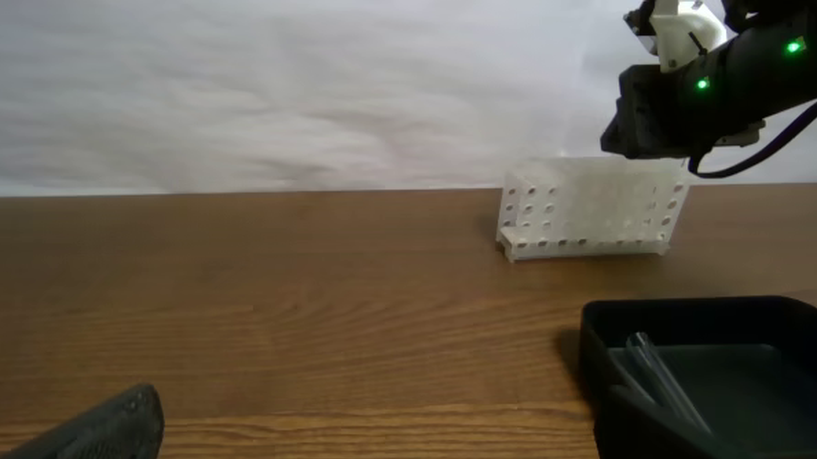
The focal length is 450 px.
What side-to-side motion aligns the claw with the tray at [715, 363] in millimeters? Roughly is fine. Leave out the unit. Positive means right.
250
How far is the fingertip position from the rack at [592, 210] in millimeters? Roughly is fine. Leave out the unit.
421
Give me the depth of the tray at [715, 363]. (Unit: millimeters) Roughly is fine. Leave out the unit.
342
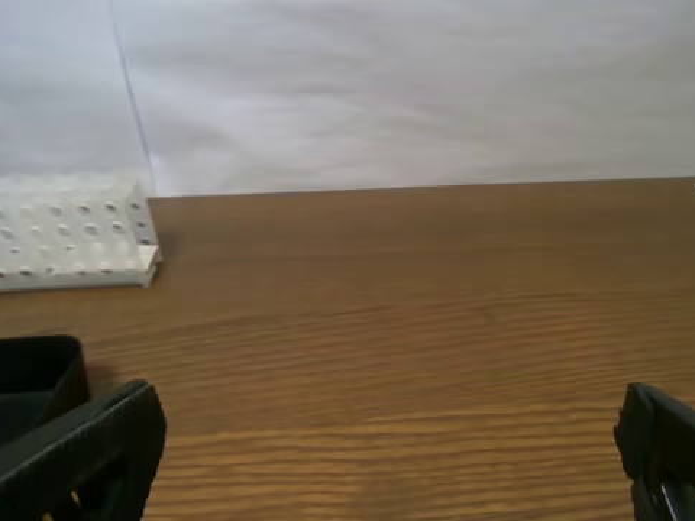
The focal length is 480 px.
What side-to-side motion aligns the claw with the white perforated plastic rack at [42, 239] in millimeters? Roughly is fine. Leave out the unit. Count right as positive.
-310
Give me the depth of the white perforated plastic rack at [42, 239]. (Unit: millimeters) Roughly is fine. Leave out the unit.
413
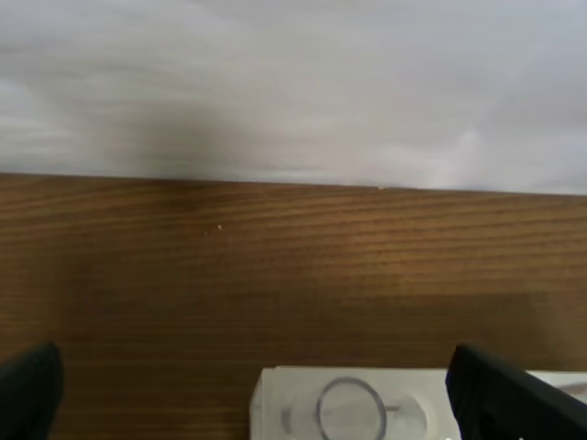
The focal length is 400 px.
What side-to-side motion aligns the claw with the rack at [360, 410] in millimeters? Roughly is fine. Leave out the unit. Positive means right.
34
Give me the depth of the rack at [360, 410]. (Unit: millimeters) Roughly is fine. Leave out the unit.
127
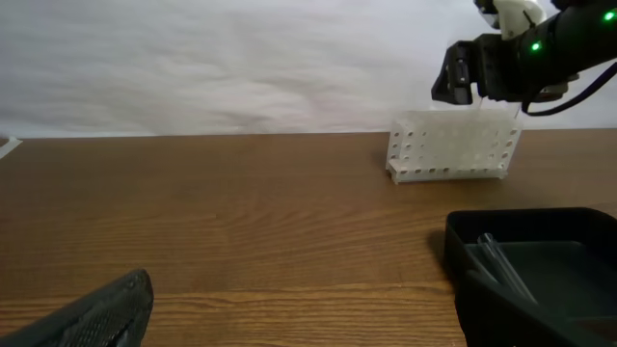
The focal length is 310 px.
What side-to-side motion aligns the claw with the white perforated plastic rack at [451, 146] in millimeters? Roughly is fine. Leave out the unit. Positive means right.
192
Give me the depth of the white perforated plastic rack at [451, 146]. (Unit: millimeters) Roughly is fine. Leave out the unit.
446
